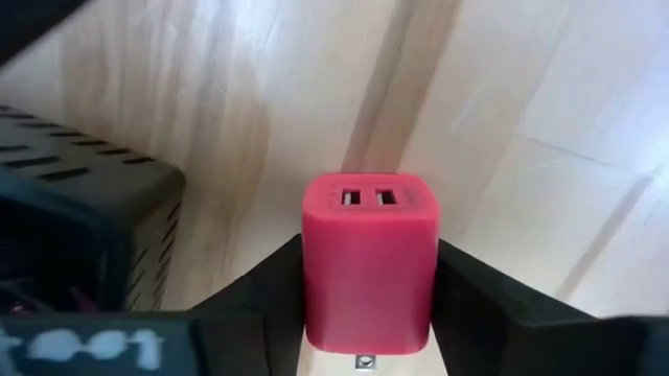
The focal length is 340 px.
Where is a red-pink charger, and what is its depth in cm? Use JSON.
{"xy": [370, 212], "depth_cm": 7.9}
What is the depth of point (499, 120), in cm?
9.7
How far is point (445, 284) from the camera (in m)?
0.09
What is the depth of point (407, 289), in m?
0.08
